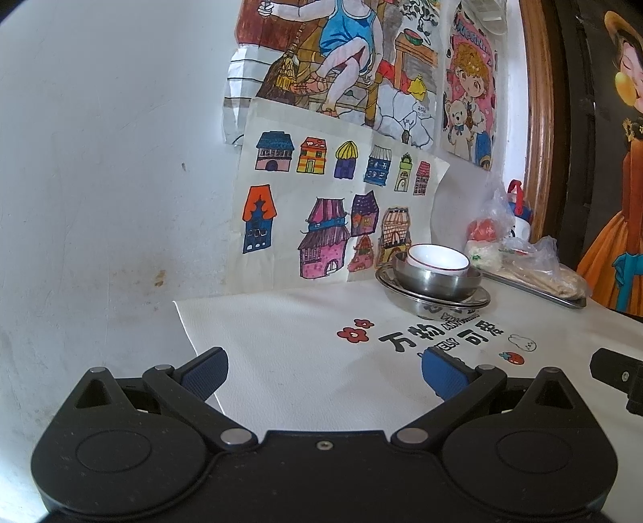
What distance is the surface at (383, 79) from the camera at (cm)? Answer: 38.3
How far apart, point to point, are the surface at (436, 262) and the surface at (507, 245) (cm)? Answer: 32.4
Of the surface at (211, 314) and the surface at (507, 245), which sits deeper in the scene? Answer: surface at (507, 245)
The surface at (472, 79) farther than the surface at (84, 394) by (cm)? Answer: 44.2
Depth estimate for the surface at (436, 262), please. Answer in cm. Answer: 38.3
